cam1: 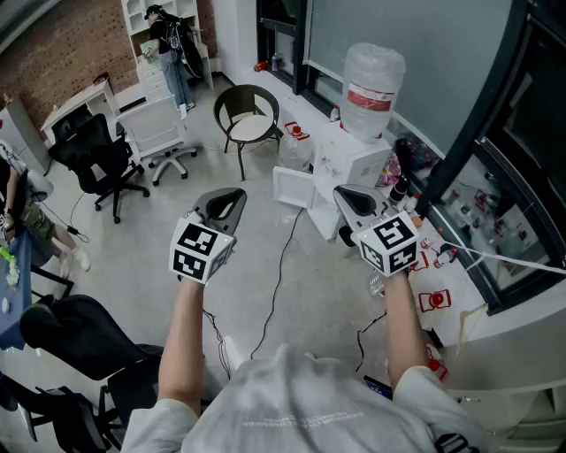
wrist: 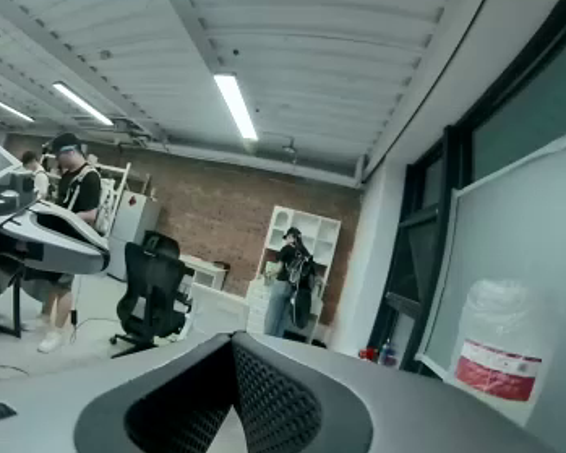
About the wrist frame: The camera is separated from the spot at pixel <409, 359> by 1.67 m.
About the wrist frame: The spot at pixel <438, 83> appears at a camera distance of 1.50 m.
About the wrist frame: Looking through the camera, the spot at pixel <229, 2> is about 1.36 m away.
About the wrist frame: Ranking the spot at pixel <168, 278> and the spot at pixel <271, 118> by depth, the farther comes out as the spot at pixel <271, 118>.
